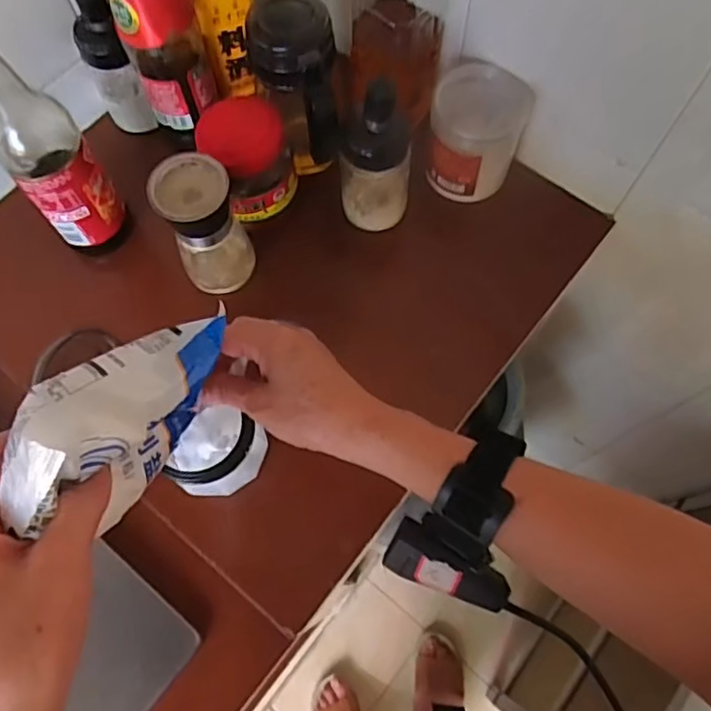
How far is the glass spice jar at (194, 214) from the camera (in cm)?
52.7
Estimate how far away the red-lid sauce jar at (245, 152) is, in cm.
53.5
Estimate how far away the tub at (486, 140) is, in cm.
58.8
